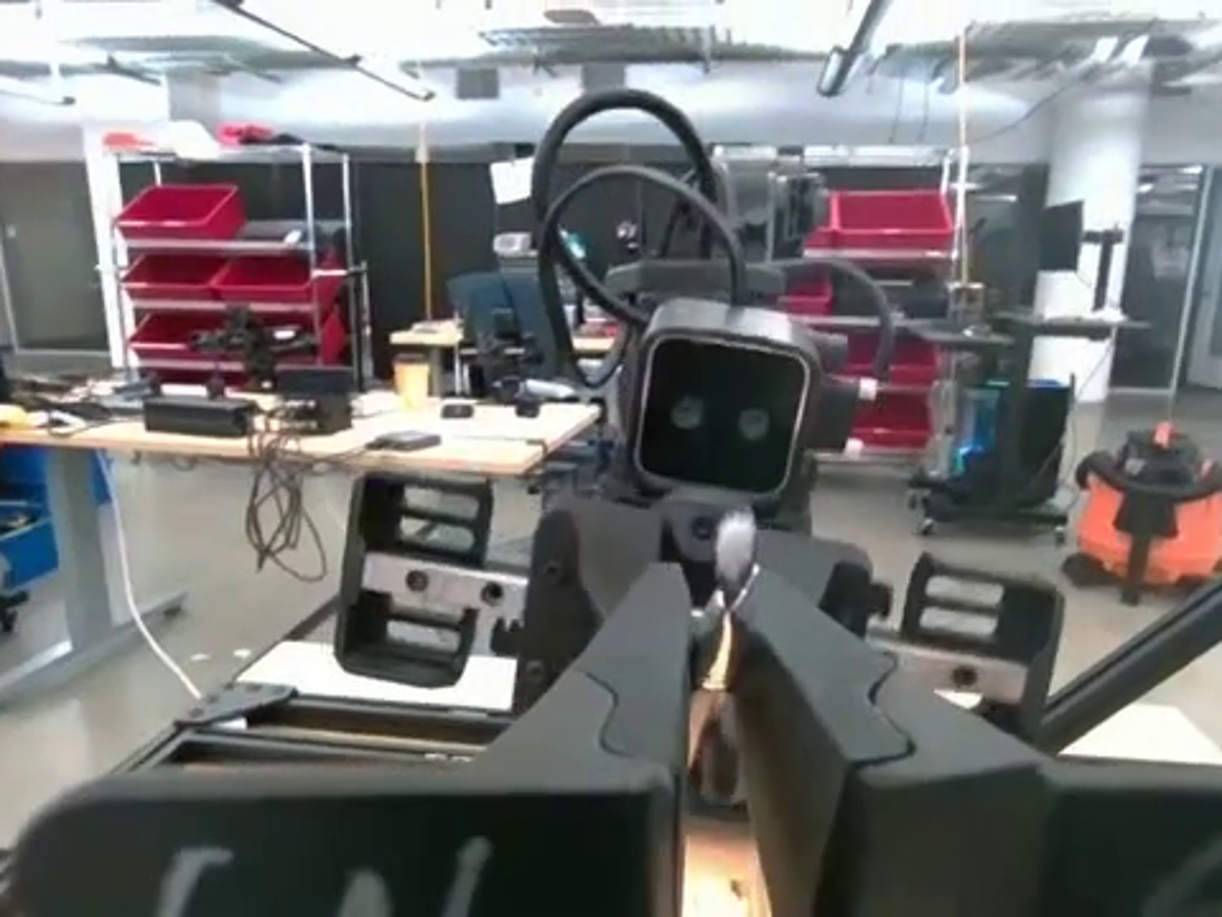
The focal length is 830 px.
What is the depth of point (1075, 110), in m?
4.445
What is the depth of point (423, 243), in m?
4.508
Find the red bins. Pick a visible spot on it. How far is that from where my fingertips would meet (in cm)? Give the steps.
Where the fingertips would meet: at (712, 610), depth ≈ 11.0 cm
Red bins: at (179, 215), depth ≈ 433.5 cm
Ahead = object depth − fingertip depth = 433.5 − 11.0 = 422.5 cm
Right of the fingertips ≈ -242.7 cm
Down from the fingertips ≈ -134.5 cm
Straight-line distance = √(ahead² + right² + down²) = √(422.5² + (-242.7)² + (-134.5)²) = 505.5 cm
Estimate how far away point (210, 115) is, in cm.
467.4
